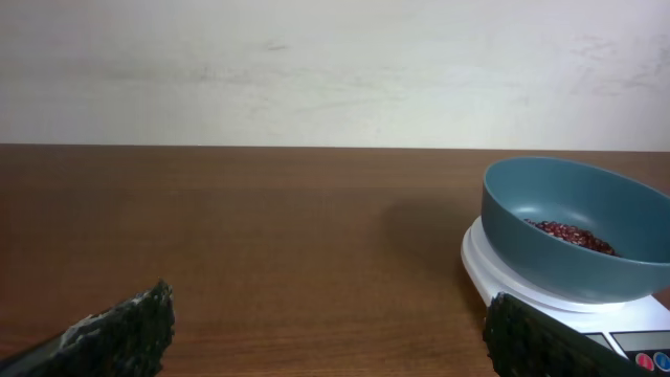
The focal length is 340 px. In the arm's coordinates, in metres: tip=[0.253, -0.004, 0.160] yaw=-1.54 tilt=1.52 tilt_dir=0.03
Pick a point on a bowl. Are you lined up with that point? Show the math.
Bowl: at (540, 189)
Where the gripper would land if it went straight down: below the image
Gap right in the image ≈ 0.229 m
Gap up in the image ≈ 0.260 m
Image right, in the arm's axes = (cos(yaw), sin(yaw)) = (cos(-1.54), sin(-1.54)) = (0.031, -1.000)
Image up, in the arm's axes = (-sin(yaw), cos(yaw)) = (1.000, 0.031)
Move = gap right × image right + gap up × image up = 0.229 × (0.031, -1.000) + 0.260 × (1.000, 0.031) = (0.267, -0.221) m
New position = tip + move = (0.253, -0.004) + (0.267, -0.221) = (0.520, -0.225) m
Distance to move = √(0.267² + (-0.221)²) = 0.347 m
Lined up (within 0.02 m)? 0.347 ≥ 0.02, so no
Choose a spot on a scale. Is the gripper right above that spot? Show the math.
Scale: at (626, 326)
Where the gripper would land if it went straight down: below the image
Gap right in the image ≈ 0.245 m
Gap up in the image ≈ 0.123 m
Image right, in the arm's axes = (cos(yaw), sin(yaw)) = (cos(-1.54), sin(-1.54)) = (0.031, -1.000)
Image up, in the arm's axes = (-sin(yaw), cos(yaw)) = (1.000, 0.031)
Move = gap right × image right + gap up × image up = 0.245 × (0.031, -1.000) + 0.123 × (1.000, 0.031) = (0.131, -0.241) m
New position = tip + move = (0.253, -0.004) + (0.131, -0.241) = (0.384, -0.245) m
Distance to move = √(0.131² + (-0.241)²) = 0.274 m
Lined up (within 0.02 m)? 0.274 ≥ 0.02, so no
